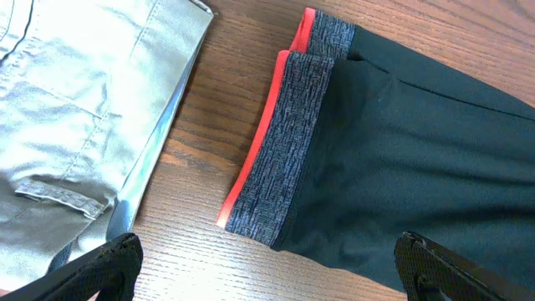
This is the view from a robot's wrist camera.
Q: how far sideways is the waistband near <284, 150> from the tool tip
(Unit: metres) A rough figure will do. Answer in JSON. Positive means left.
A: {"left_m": -0.01}
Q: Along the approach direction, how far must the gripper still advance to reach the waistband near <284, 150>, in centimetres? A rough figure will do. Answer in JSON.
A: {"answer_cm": 14}
